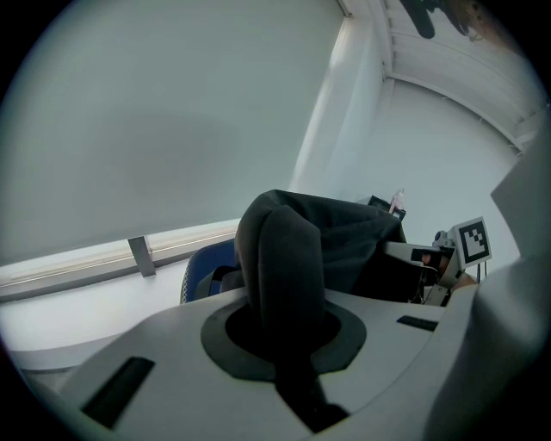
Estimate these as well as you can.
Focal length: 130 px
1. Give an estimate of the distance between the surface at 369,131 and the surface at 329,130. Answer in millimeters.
about 980 millimeters
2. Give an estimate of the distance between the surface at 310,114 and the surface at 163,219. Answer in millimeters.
about 961 millimeters
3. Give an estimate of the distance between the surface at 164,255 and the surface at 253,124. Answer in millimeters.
about 772 millimeters
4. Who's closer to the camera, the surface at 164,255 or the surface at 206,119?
the surface at 206,119
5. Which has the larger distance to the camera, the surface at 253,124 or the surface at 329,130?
the surface at 329,130
